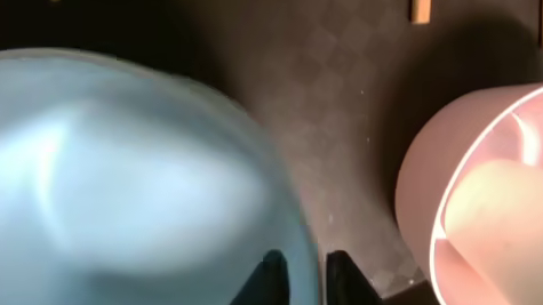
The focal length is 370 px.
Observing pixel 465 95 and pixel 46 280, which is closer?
pixel 46 280

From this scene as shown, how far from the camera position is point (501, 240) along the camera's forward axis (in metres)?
0.151

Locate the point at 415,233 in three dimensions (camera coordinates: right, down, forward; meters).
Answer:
(0.062, 0.035, 0.157)

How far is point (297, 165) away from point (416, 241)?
0.200 feet

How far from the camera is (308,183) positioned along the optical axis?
0.172 meters

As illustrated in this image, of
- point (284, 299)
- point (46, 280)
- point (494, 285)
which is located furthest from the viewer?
point (494, 285)

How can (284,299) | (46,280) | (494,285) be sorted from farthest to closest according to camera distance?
1. (494,285)
2. (46,280)
3. (284,299)

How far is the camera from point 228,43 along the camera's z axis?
0.474ft

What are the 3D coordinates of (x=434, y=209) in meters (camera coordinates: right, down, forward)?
(0.063, 0.022, 0.139)

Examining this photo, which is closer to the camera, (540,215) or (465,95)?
(540,215)

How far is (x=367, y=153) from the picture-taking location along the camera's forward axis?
0.175 metres

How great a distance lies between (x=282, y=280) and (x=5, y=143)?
96 millimetres

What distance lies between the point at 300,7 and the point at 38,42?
94 mm

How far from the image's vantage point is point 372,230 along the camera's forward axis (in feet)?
0.622

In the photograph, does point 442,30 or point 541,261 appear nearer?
point 541,261

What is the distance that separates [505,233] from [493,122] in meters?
0.053

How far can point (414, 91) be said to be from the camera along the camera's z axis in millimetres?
171

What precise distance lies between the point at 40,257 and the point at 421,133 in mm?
160

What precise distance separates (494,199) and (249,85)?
0.404ft

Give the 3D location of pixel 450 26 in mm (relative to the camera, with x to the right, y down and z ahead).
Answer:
(84, -59, 165)

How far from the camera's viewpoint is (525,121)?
0.181 meters

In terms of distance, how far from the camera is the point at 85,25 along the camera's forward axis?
0.131 meters

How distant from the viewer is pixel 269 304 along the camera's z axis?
2.64 inches
